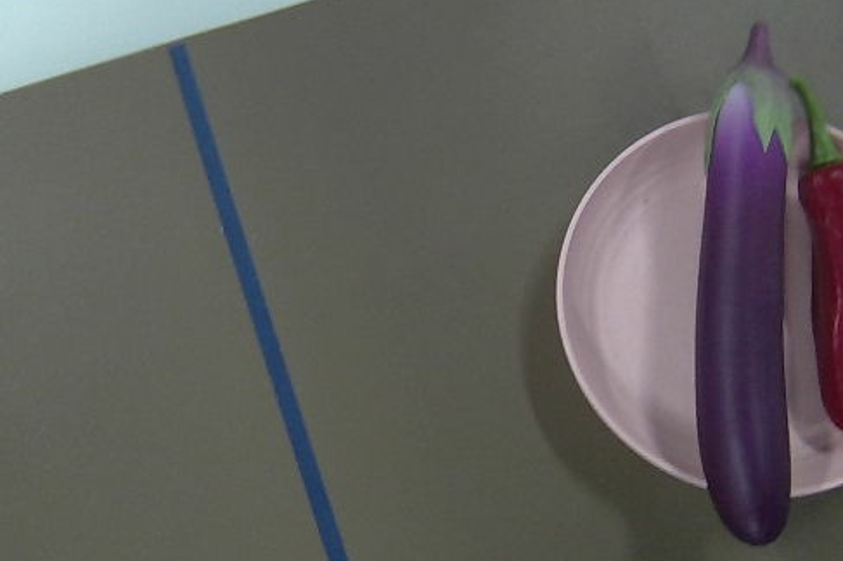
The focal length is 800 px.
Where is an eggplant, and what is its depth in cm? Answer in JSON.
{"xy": [738, 312], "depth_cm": 37.1}
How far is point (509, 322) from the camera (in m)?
0.42
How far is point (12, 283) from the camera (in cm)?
42.2
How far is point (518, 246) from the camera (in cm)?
42.4
